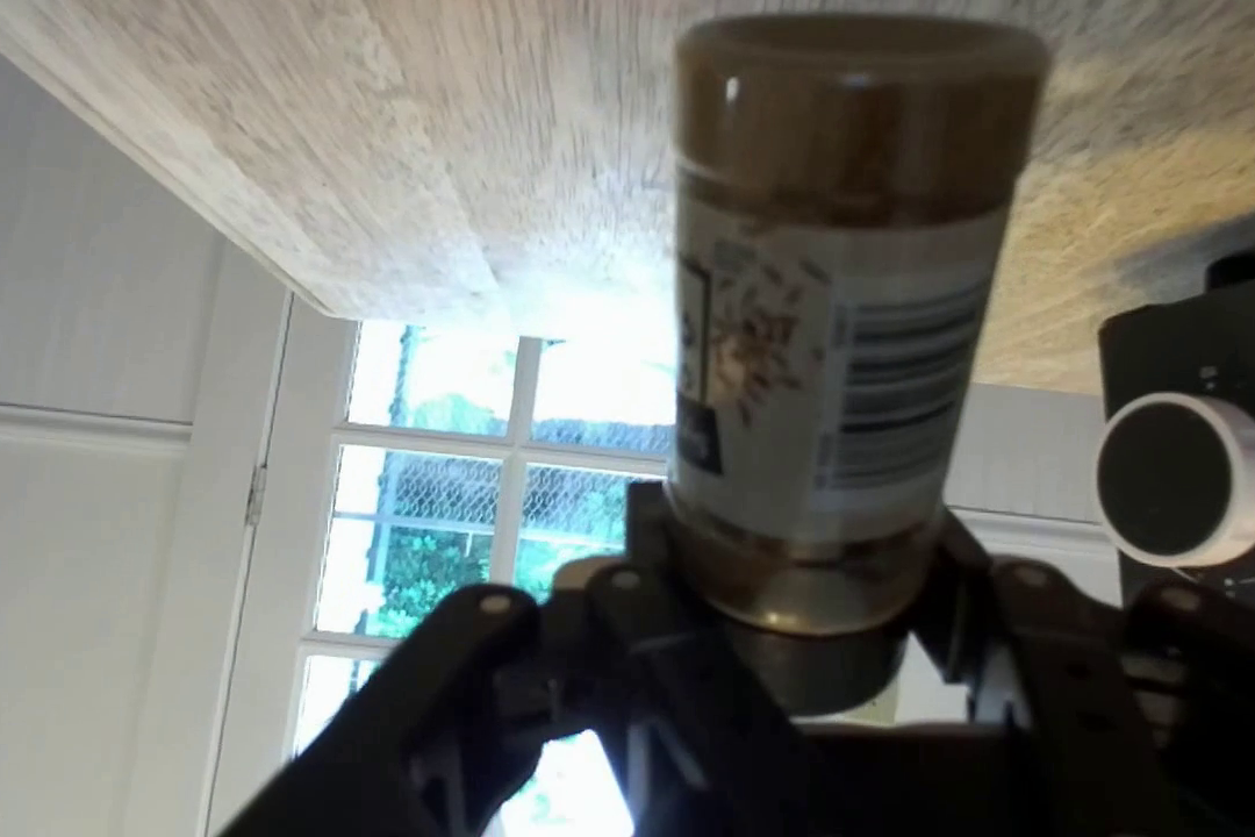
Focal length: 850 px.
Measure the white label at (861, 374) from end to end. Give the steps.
Actual size ≈ 3.8 cm
Endpoints: (679, 368), (966, 378)
Size in pixels = √((966 - 679)² + (378 - 368)²) = 287 px
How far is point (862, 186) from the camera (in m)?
0.09
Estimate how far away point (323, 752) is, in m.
0.09
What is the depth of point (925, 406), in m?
0.11
